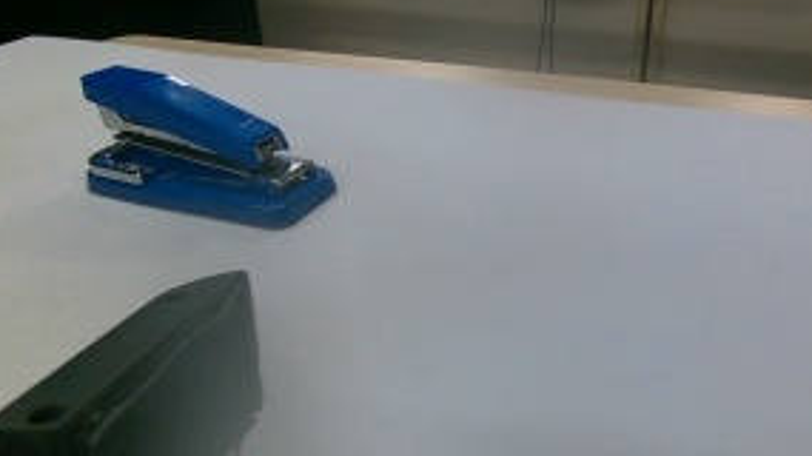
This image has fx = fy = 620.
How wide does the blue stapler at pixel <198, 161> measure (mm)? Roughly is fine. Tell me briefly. Around 58 millimeters, I'd say.
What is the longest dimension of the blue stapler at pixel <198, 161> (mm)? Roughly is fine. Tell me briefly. About 122 millimeters, I think.
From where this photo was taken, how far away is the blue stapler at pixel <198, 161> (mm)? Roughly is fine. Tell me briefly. 306 millimeters.
